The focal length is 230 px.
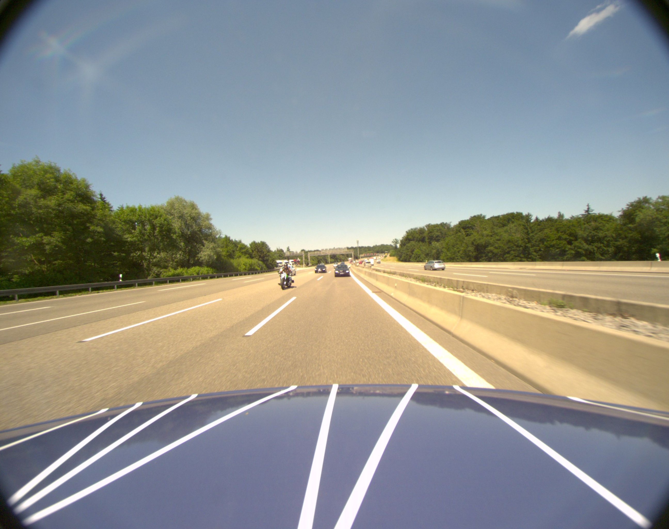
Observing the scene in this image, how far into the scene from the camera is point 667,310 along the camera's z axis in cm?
646

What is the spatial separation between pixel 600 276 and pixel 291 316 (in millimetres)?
21272

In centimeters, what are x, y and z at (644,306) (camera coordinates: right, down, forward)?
(927, 119, 706)

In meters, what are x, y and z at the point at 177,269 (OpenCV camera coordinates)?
(-25.14, 0.37, 37.36)

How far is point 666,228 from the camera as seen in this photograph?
48030 mm

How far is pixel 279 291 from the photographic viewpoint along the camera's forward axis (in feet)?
47.9

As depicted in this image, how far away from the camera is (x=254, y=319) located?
7301mm

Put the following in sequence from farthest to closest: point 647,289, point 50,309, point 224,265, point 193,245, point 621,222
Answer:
point 621,222, point 224,265, point 193,245, point 50,309, point 647,289

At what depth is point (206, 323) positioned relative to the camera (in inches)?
273

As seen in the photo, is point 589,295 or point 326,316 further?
point 589,295

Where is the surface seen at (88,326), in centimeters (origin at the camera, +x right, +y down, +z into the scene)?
(-744, 178, 706)

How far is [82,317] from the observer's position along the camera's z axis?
857 cm

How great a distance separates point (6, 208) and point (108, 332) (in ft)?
71.9

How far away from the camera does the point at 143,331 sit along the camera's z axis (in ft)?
21.0

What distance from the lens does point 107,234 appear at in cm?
2418

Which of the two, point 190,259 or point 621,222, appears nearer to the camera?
point 190,259

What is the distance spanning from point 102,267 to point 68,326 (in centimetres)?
2273

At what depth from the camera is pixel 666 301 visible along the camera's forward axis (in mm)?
7561

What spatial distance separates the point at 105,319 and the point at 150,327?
2.93 m

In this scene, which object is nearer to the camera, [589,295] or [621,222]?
[589,295]

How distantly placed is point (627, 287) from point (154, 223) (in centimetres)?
3934

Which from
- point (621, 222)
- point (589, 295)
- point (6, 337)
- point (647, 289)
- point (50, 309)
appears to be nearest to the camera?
point (6, 337)

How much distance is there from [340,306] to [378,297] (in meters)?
2.47
